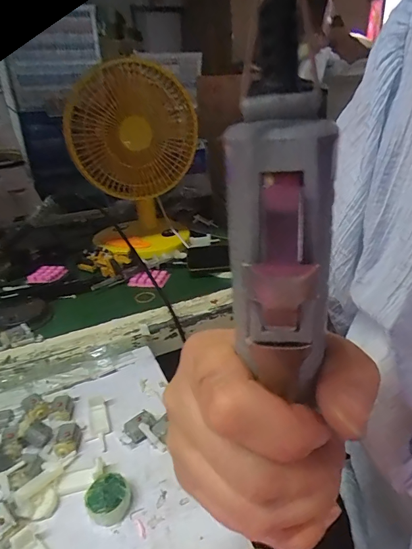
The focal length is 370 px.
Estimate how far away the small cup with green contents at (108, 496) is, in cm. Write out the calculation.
Opposite edges: (108, 472), (108, 526)
Physical span ≈ 4.2 cm
Apparent span = 526 − 472 = 54 px
Distance = focal length × physical span ÷ apparent span = 370 × 4.2 ÷ 54 = 28.8 cm
